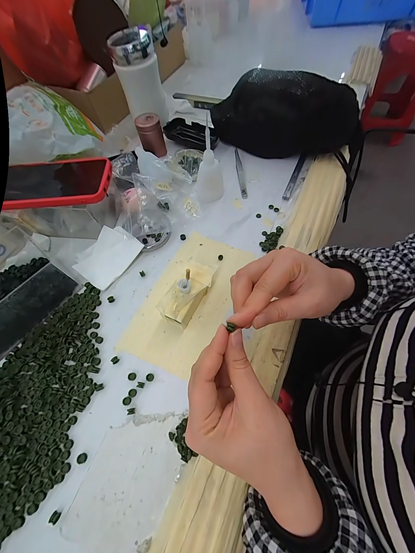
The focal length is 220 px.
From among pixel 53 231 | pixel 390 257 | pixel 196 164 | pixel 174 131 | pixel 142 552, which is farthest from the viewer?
pixel 174 131

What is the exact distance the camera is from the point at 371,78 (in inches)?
20.34

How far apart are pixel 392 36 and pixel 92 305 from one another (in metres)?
2.14

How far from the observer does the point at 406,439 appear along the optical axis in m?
0.15

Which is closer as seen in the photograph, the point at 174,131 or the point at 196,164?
the point at 196,164

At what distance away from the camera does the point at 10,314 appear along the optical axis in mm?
255

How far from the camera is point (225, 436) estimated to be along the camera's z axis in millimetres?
150

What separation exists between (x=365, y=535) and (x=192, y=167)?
465mm

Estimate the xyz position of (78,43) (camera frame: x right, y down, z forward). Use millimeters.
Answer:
(-233, -421, 390)

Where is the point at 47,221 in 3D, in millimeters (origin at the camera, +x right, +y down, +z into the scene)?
(-242, -83, 326)

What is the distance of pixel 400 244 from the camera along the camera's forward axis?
30.7 centimetres

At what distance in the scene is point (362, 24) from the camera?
659mm

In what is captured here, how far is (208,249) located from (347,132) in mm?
329

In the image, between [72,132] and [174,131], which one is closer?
[72,132]

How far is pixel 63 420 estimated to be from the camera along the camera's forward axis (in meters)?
0.24

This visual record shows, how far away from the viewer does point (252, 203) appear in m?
0.36

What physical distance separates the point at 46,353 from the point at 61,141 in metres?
0.32

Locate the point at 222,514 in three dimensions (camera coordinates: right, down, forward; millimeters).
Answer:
(14, 215, 195)

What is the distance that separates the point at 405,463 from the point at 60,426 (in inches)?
12.21

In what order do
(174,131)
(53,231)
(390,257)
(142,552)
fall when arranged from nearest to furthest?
(142,552) → (390,257) → (53,231) → (174,131)

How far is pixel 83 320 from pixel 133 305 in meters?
0.07

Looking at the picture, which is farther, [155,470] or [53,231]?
[53,231]

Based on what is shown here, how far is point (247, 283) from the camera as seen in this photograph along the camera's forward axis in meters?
0.19
